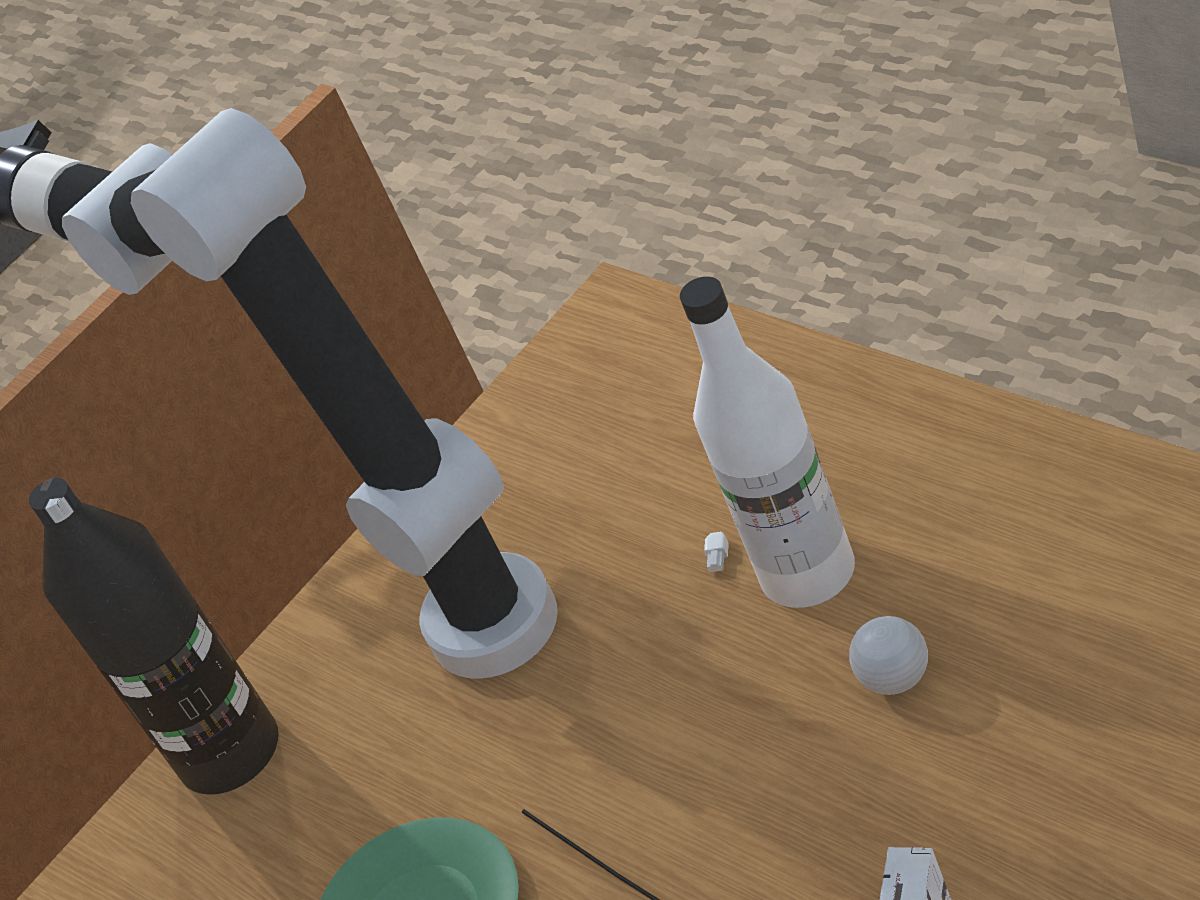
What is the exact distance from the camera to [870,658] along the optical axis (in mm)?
1684

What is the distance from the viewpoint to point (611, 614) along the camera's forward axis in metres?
1.858

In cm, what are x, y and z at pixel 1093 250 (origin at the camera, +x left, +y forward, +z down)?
(-61.5, 294.0, -24.9)

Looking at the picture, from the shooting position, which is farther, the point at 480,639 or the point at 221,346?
the point at 221,346

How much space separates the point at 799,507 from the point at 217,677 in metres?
0.461

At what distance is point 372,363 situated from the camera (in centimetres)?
169.3

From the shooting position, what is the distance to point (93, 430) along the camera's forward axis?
7.110 ft

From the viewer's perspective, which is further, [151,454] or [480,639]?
[151,454]

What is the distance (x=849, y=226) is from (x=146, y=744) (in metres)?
1.247

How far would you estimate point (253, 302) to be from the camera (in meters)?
1.639

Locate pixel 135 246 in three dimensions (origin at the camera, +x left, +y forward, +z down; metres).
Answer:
(0.352, 1.787, -0.154)

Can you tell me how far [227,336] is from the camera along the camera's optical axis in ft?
7.404

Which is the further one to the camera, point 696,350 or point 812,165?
point 812,165

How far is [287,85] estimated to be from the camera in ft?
12.343

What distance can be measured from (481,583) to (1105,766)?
49.1cm

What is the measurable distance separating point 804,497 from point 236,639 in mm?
851

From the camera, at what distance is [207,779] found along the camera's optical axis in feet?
6.047
